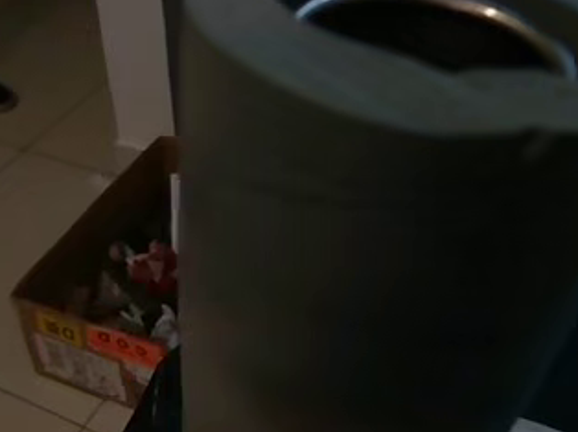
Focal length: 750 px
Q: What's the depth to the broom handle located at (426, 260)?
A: 0.051m
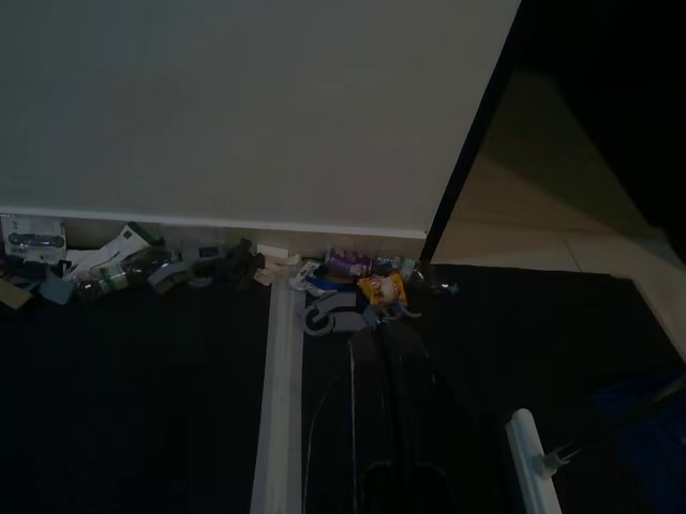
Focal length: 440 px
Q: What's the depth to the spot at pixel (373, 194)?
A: 0.579m
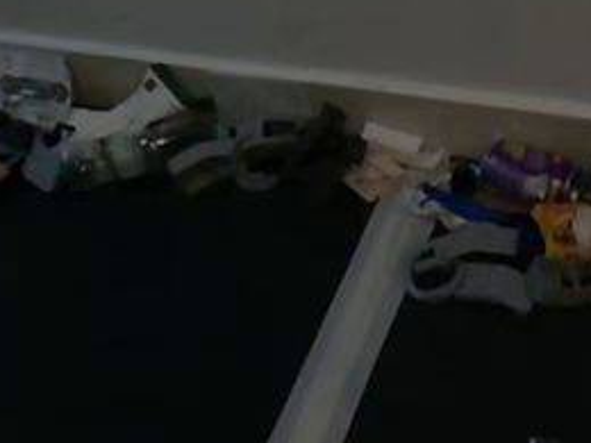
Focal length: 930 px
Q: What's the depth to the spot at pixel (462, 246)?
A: 0.618m
